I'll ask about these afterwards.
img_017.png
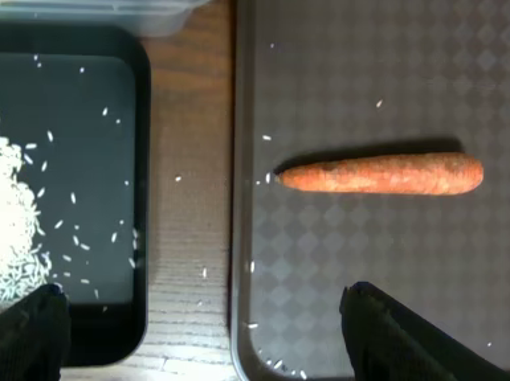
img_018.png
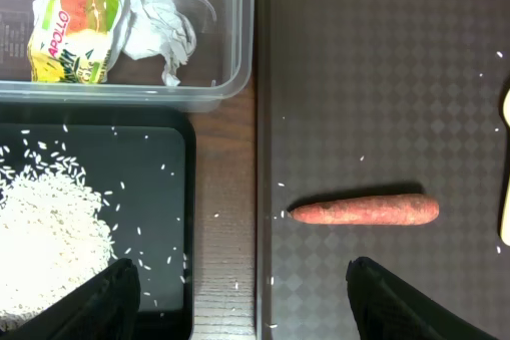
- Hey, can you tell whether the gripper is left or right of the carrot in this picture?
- left
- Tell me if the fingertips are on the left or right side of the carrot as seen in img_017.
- left
